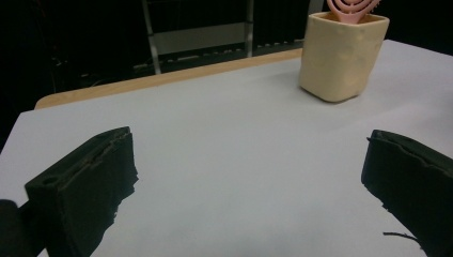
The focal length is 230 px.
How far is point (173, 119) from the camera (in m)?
0.316
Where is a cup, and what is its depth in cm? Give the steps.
Pixel: (342, 57)
Opposite edges: (334, 101), (347, 24)
Size in pixels = √((347 − 334)² + (101 − 24)²) = 78 px
Physical size ≈ 10.3 cm
Depth = focal length × physical size ÷ size in pixels = 230 × 10.3 ÷ 78 = 30.4 cm
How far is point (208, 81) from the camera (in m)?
0.411
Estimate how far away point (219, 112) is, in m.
0.328
